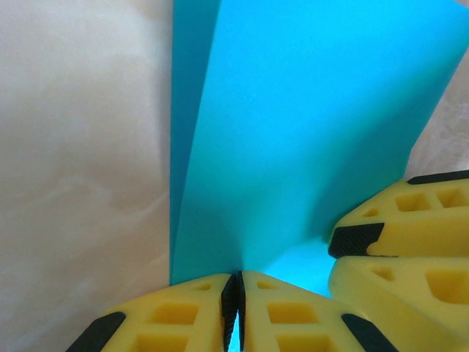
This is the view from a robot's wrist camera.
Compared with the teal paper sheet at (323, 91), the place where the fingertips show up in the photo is lower.
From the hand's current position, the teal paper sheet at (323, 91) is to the right.
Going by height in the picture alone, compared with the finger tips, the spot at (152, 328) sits lower.
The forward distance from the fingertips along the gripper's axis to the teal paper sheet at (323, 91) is 18 mm.
